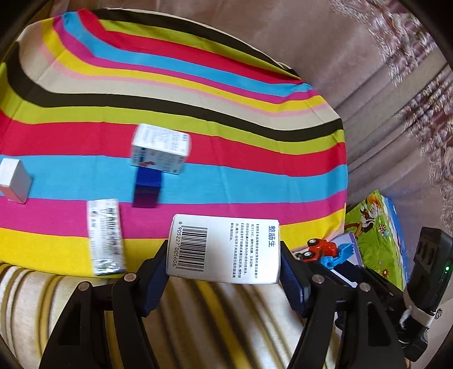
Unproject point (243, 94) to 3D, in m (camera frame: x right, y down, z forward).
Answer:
(0.061, -0.304, 0.458)

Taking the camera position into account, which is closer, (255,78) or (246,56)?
(246,56)

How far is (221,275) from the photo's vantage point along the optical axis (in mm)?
91

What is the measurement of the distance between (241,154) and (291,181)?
0.419ft

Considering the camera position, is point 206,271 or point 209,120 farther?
point 209,120

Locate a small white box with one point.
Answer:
(14, 180)

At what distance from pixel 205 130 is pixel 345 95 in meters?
0.551

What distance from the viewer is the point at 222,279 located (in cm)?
9.0

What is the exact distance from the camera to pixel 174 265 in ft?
0.307

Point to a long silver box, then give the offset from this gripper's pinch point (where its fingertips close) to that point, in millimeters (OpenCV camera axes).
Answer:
(106, 236), offset (-106, 1, 0)

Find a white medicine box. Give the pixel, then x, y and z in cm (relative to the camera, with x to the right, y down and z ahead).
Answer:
[224, 250], at (0.0, 3.1, 9.7)

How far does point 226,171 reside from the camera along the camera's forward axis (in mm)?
275

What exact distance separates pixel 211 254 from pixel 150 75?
1.350 ft

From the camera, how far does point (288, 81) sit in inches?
20.28

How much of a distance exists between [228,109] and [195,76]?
0.154m

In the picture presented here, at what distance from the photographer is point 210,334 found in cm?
10.4

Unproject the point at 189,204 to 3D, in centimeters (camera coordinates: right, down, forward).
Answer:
(-4.3, 1.0, 21.6)

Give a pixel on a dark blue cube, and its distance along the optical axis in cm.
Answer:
(147, 187), 15.0 cm

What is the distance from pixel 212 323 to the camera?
0.113 meters

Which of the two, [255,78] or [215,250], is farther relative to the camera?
[255,78]

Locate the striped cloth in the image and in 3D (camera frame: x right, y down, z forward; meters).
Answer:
(255,181), at (0.055, -0.026, 0.297)

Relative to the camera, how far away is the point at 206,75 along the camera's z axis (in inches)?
16.35
